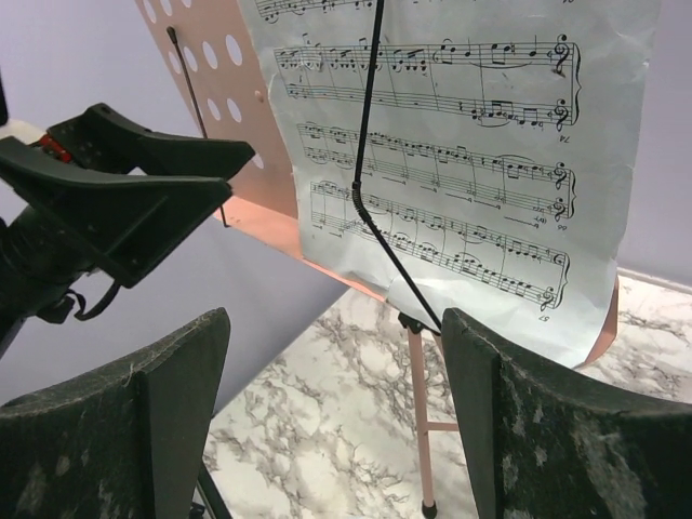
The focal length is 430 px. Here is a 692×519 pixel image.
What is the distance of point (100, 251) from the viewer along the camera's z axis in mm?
236

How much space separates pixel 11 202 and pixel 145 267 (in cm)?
52.0

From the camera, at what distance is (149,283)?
0.750m

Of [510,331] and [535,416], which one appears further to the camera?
[510,331]

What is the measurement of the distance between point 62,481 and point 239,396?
33.88 inches

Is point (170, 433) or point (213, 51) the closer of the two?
point (170, 433)

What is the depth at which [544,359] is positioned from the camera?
0.312ft

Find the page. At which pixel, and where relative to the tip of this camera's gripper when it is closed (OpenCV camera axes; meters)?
[466,162], offset (0.058, -0.064, 0.038)

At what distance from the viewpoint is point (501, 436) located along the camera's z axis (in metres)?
0.090

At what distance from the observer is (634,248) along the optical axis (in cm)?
66.8

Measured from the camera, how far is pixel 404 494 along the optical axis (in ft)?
1.927

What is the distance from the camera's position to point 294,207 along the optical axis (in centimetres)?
36.6

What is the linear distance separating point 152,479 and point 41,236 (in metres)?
0.218

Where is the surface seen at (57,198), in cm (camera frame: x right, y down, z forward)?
(-15.8, -3.5, 22.7)

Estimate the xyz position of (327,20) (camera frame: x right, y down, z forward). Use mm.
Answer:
(-11, -116, 201)

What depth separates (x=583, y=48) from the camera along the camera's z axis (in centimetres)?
12.6

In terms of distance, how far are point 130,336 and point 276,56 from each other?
67.0cm

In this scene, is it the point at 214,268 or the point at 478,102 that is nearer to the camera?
the point at 478,102
